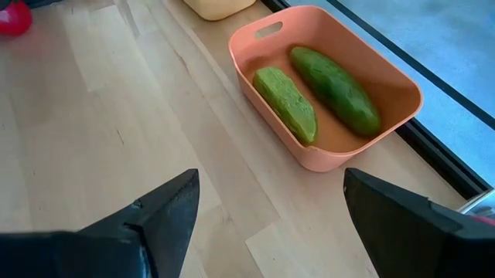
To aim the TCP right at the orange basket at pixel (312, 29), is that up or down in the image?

Up.

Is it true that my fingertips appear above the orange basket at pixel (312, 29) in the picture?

No.

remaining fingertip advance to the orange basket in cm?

28.8 cm.

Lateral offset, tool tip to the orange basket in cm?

Right: 7.8 cm.

